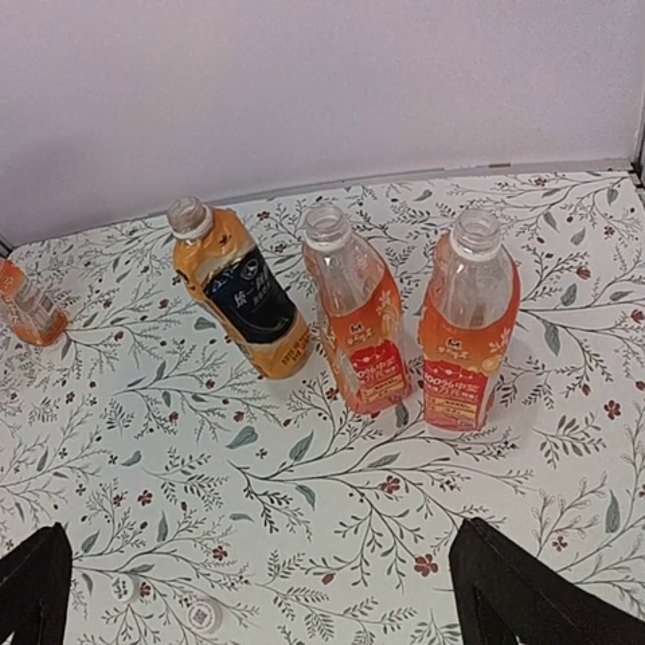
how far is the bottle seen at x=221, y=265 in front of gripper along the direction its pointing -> approximately 256 mm
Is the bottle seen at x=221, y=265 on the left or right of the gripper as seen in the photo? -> left
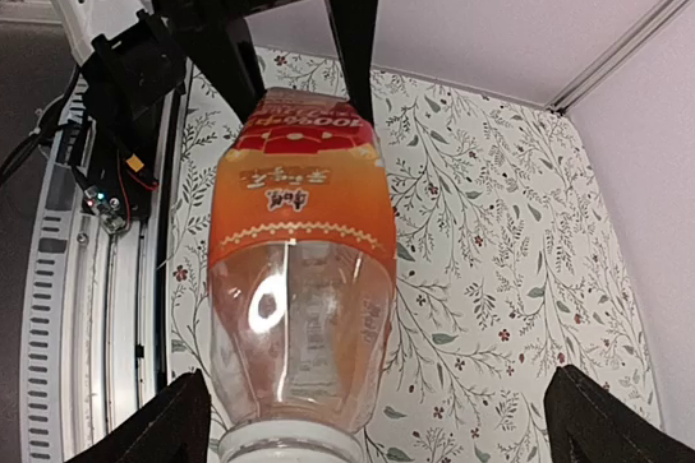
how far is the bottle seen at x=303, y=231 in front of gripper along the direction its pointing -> approximately 23 mm
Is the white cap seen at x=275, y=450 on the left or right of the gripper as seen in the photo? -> left
